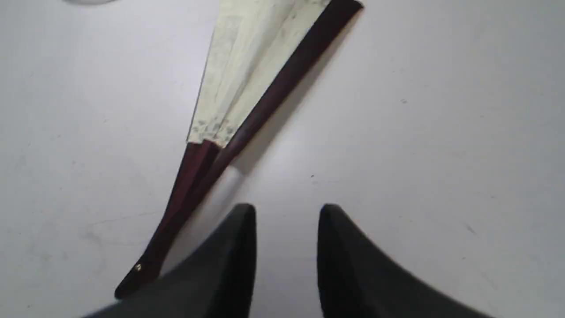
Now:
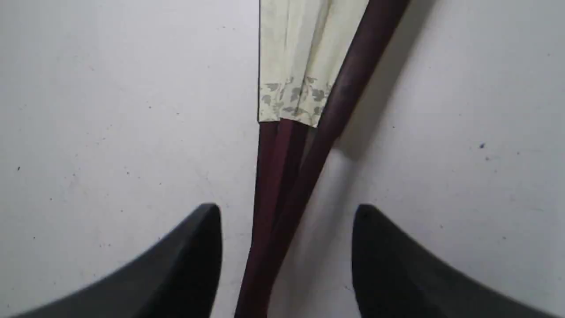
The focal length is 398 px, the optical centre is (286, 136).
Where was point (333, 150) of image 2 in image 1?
[230, 166]
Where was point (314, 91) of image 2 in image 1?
[227, 127]
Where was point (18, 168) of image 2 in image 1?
out of view
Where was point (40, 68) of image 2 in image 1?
[12, 75]
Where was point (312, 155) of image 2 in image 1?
[218, 164]
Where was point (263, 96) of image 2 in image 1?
[193, 127]
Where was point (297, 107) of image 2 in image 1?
[216, 134]
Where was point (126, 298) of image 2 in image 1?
on the gripper
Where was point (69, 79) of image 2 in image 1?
[39, 88]
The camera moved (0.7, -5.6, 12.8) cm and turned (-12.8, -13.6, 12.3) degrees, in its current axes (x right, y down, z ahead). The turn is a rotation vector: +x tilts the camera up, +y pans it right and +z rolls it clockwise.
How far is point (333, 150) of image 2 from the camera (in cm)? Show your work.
Match in image 1: (230, 166)
Lens distortion: small
Without the rotation = (230, 166) rotated by (12.8, 13.6, -12.3) degrees = (323, 78)
Parallax in y = 78 - 150 = -72 px
Pixels from centre = 78 - 136 = -58 px
Depth = (focal length * move down - pixels from centre * move ahead) / parallax = (398 * (-5.6) - (-58) * 12.8) / (-72) = (-2228.8 - (-742.4)) / (-72) = -1486.4 / (-72) = 20.6 cm
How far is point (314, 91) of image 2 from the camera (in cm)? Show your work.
Match in image 1: (227, 127)
Lens distortion: small
Without the rotation = (227, 127) rotated by (12.8, 13.6, -12.3) degrees = (311, 40)
Parallax in y = 40 - 91 = -51 px
Pixels from centre = 40 - 136 = -96 px
Depth = (focal length * move down - pixels from centre * move ahead) / parallax = (398 * (-5.6) - (-96) * 12.8) / (-51) = (-2228.8 - (-1228.8)) / (-51) = -1000 / (-51) = 19.6 cm
